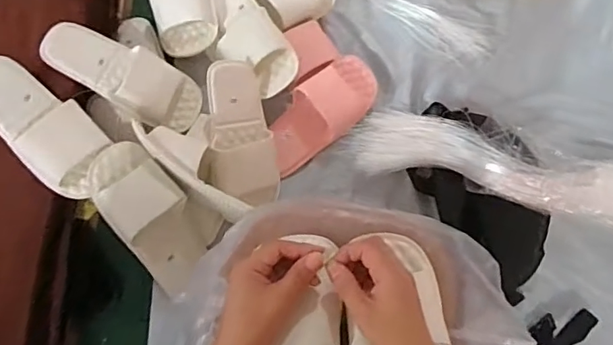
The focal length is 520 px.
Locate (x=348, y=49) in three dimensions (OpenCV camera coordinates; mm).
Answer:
(71, -207, 864)

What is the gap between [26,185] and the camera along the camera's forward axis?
0.701 metres

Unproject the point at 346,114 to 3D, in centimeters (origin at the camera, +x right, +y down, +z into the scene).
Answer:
(6.3, -9.1, 80.0)

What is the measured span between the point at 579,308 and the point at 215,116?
599mm

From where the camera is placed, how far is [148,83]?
76.9cm

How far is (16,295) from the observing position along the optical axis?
2.237 feet

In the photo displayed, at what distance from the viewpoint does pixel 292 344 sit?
19.11 inches

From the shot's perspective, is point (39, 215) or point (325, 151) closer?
point (39, 215)

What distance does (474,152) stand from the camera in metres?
0.728

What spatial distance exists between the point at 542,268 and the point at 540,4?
1.490 ft

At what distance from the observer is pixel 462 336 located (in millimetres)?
524

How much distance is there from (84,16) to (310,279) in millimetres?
586

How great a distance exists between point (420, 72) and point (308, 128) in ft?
0.700

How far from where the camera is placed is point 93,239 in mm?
812

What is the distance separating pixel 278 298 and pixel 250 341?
0.140ft

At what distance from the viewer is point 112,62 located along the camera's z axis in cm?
78.2

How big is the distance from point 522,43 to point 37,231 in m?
0.786

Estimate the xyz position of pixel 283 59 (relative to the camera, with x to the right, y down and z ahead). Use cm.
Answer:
(-3.4, -17.3, 78.8)

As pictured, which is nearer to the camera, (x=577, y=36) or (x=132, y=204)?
(x=132, y=204)

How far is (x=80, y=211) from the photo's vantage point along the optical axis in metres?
0.802
